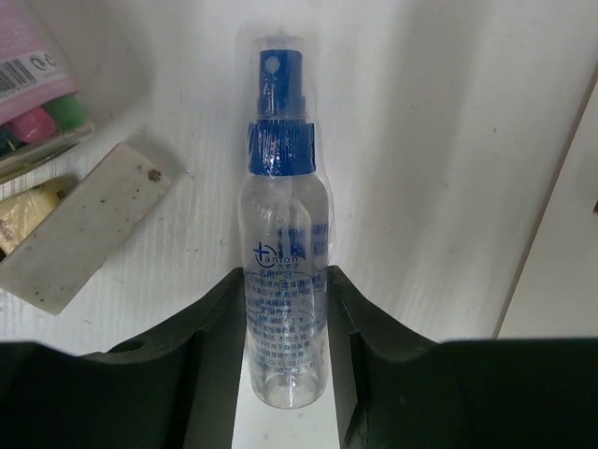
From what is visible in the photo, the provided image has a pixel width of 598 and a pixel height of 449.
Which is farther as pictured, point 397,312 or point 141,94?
point 397,312

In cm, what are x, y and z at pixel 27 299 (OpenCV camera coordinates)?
(-7.8, 2.1, 10.4)

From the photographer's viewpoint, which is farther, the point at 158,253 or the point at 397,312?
the point at 397,312

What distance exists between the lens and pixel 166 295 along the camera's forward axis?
0.481 ft

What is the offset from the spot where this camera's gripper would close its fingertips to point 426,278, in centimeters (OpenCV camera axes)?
(6.6, 0.5, 2.9)

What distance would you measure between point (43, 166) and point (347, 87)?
11.0cm

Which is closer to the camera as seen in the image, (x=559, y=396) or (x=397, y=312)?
(x=559, y=396)

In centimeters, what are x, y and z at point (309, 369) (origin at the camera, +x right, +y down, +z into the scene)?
(0.3, 5.3, 13.7)

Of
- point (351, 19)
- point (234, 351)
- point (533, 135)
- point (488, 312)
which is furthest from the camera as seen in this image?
point (488, 312)

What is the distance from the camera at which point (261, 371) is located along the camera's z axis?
138mm

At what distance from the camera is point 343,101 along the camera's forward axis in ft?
0.464

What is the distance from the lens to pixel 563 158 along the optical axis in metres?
0.178

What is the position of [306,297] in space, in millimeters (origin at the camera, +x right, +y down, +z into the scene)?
(2, 25, 130)

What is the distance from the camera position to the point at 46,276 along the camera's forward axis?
107mm

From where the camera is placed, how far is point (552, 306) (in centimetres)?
17.3

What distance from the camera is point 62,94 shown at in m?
0.091

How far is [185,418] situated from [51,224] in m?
0.074

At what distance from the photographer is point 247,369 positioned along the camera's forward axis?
0.167 metres

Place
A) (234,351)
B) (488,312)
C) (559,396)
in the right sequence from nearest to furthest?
(559,396) < (234,351) < (488,312)

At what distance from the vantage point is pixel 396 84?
5.70 inches

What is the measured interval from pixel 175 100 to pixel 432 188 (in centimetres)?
11.1

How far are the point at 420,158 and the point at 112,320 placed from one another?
0.466 feet

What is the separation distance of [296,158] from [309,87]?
0.036 meters

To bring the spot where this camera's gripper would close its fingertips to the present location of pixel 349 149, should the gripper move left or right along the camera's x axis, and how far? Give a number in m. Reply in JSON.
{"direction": "right", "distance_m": 0.025}

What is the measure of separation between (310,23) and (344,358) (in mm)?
112

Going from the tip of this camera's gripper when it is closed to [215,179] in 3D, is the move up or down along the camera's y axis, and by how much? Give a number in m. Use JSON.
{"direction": "up", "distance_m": 0.037}

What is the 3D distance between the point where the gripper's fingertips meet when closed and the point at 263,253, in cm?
2.9
